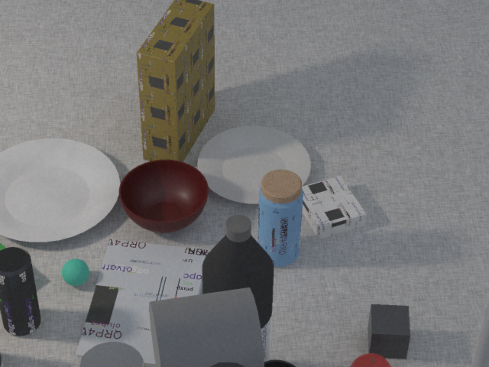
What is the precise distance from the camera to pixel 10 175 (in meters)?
1.900

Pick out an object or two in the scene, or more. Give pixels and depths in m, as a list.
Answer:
- bowl (163, 195): 1.874 m
- box (176, 79): 1.801 m

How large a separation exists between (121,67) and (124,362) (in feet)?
2.437

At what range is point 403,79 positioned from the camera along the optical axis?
209.3 cm

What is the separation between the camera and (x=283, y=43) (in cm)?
216.2

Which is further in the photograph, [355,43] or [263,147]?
[355,43]

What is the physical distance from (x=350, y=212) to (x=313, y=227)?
6.0cm

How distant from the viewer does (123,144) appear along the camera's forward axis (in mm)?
1966

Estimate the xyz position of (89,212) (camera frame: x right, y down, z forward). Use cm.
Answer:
(-23.8, 4.5, 184.1)

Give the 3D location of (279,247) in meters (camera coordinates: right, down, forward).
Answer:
(0.050, 0.093, 1.743)

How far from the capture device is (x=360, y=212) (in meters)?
1.824

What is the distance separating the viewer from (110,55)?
2131 millimetres

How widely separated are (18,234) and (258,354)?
799mm

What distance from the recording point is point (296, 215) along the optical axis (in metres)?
1.709

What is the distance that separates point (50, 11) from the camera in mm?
2221

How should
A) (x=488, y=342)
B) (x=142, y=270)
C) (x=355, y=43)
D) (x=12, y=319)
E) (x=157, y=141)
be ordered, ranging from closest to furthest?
(x=488, y=342) → (x=12, y=319) → (x=142, y=270) → (x=157, y=141) → (x=355, y=43)

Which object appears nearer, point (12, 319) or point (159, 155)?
point (12, 319)

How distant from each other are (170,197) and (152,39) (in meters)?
0.248
